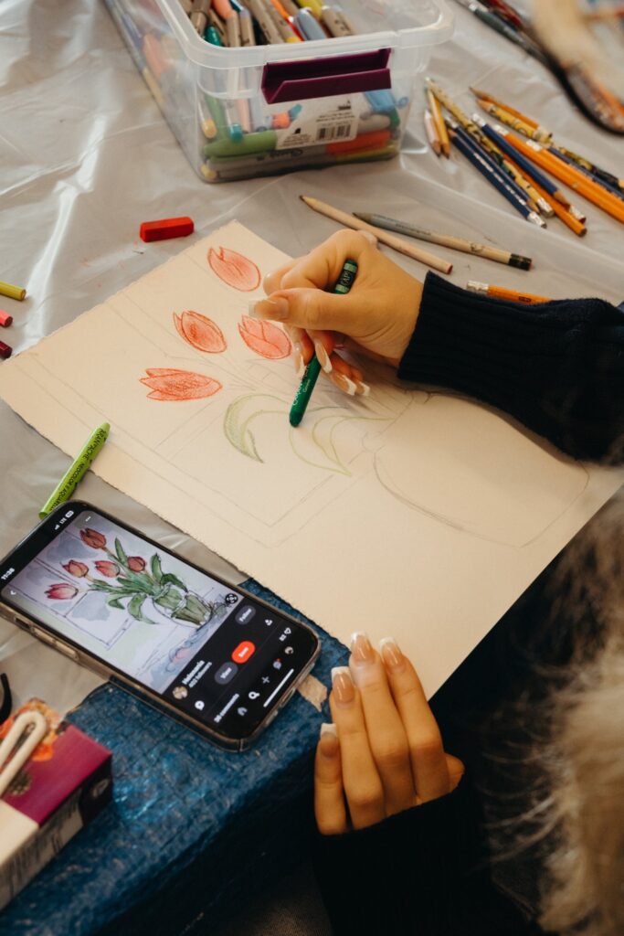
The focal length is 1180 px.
What is the true 3D distance from the blue pencil near (493, 175) to the wooden pencil near (447, 239), in centimeters? Round it.
Answer:
10 centimeters.
How far is the wooden pencil near (447, 239) from where the picture was taken, in centimeters? Round it.
Answer:
97 centimeters.
